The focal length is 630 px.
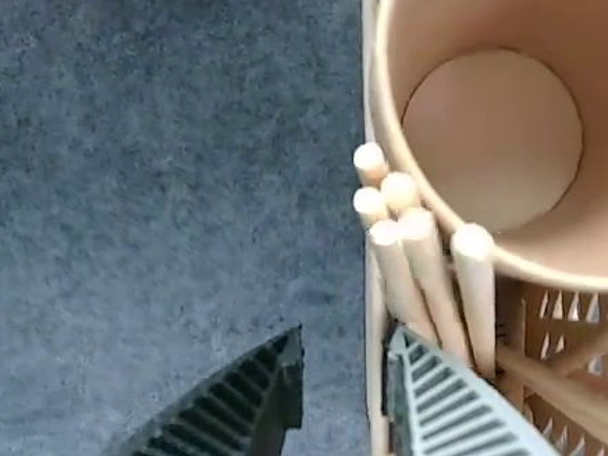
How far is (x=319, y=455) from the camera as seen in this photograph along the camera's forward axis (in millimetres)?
231

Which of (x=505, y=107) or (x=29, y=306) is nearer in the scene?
(x=505, y=107)

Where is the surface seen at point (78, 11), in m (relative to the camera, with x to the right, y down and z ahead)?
(-0.077, -0.074, 0.223)

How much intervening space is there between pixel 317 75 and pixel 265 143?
30 millimetres

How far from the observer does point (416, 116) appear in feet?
0.718

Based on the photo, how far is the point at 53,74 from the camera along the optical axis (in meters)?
0.226

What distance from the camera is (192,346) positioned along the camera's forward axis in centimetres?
23.1

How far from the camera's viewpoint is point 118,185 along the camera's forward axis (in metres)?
0.228

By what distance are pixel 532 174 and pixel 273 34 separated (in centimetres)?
10.1

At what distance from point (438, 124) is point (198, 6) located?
9.2 centimetres

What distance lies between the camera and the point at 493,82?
8.40 inches

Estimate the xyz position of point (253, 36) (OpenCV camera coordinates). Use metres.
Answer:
(-0.017, -0.065, 0.219)

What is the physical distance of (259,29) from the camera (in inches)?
8.61

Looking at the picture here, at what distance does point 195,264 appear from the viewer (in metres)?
0.228

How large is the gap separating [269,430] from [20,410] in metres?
0.166

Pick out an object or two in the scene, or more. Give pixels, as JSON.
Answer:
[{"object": "cup", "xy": [569, 88]}, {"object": "chopsticks", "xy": [411, 249]}]
